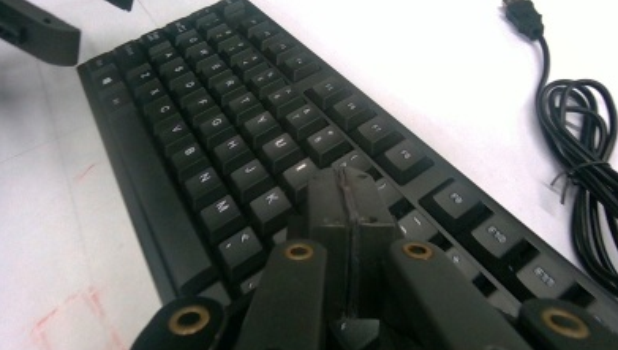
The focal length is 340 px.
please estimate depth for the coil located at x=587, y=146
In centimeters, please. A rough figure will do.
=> 16 centimeters
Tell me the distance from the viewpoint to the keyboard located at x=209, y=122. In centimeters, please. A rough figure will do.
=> 17 centimeters
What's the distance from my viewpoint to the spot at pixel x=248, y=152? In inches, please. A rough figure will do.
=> 6 inches
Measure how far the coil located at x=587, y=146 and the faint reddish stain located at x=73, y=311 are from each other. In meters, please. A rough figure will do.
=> 0.24 meters
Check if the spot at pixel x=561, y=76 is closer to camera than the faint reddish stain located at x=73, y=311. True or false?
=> false
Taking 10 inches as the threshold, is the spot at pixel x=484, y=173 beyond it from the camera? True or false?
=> false
